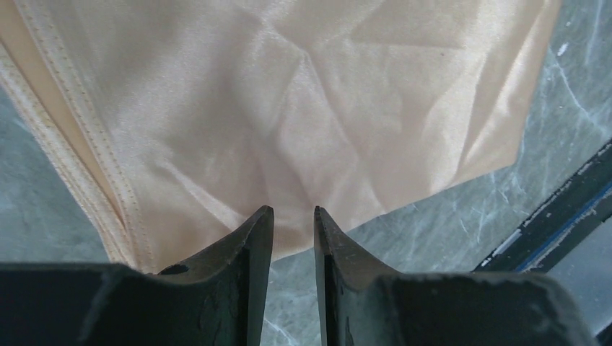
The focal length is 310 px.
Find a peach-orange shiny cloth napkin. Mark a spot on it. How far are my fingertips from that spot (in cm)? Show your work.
Where the fingertips would meet: at (292, 211), depth ≈ 14.9 cm
Peach-orange shiny cloth napkin: at (234, 104), depth ≈ 13.7 cm
Ahead = object depth - fingertip depth = 13.7 - 14.9 = -1.2 cm
Right of the fingertips ≈ -2.5 cm
Down from the fingertips ≈ -4.8 cm
Distance = sqrt(ahead^2 + right^2 + down^2) = sqrt((-1.2)^2 + (-2.5)^2 + (-4.8)^2) = 5.5 cm
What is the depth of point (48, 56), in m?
0.106
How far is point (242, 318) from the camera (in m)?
0.080
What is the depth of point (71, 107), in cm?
11.5
